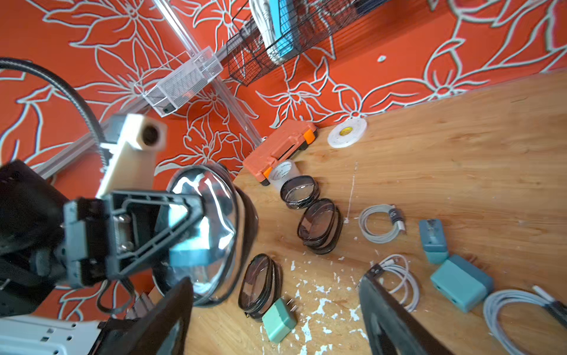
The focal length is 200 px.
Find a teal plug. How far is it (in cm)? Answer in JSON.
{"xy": [459, 280], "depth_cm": 23.4}
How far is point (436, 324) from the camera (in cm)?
23.9
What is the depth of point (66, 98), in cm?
55.7
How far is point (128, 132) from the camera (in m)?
0.193
